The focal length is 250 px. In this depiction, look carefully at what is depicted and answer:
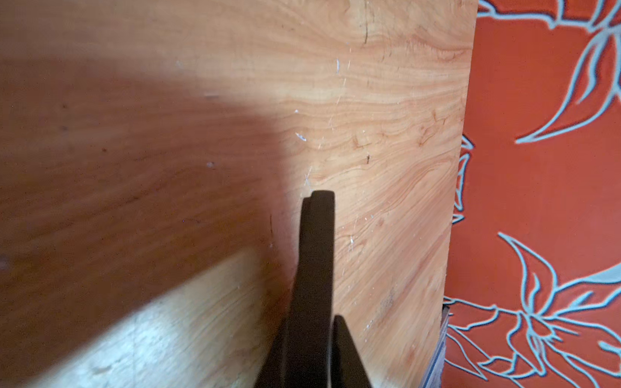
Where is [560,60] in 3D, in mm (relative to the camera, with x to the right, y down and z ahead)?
(355, -178, 356)

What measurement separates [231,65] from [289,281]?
10.7 cm

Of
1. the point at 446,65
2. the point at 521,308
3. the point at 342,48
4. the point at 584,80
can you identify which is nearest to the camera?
the point at 342,48

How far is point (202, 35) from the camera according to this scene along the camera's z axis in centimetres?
8.6

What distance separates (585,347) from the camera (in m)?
0.448

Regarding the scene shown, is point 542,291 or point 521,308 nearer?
point 542,291

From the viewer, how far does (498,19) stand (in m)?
0.383

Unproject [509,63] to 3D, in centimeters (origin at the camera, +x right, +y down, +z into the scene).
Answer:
(31.2, -19.1, 39.2)

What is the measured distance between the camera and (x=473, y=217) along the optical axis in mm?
501

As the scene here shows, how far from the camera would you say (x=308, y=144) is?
136 mm

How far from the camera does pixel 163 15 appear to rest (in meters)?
0.077

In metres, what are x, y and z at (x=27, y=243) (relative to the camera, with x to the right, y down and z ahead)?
(-0.073, 0.012, 0.065)

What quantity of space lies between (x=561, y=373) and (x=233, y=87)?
2.382 feet

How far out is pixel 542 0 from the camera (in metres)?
0.348

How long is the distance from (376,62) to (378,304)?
0.670 ft

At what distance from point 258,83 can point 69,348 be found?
4.11 inches

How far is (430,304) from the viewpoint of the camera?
0.423 m

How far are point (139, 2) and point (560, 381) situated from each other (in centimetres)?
77.3

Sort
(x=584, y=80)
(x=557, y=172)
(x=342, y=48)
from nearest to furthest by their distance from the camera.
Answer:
(x=342, y=48)
(x=584, y=80)
(x=557, y=172)

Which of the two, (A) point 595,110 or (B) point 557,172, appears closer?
(A) point 595,110

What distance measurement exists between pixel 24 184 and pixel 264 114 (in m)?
0.077

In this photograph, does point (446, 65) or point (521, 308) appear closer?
point (446, 65)

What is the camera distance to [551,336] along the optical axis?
47.7 cm
